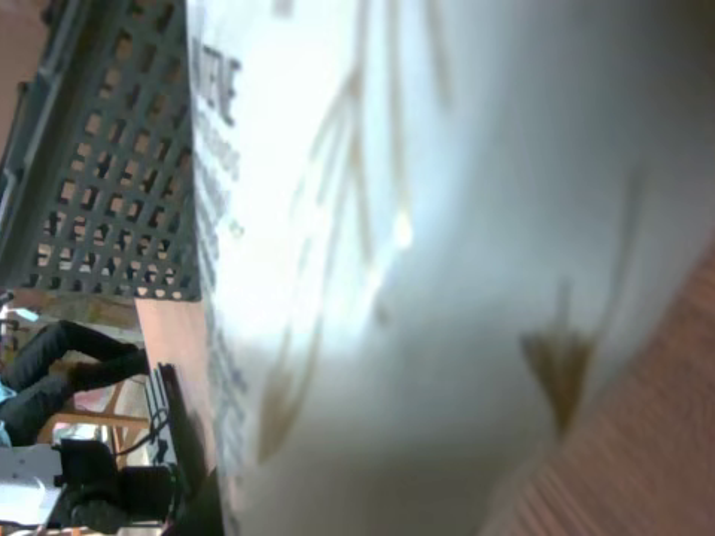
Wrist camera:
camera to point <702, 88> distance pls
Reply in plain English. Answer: I'd estimate 26.3 centimeters.
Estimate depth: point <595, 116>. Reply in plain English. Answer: 26.5 centimeters from the camera.
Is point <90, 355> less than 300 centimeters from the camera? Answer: yep
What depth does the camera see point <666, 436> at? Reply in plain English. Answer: Depth: 26.2 centimeters.
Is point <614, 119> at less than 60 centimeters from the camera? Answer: yep
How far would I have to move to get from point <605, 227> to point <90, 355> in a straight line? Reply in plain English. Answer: They're about 183.0 centimeters apart.
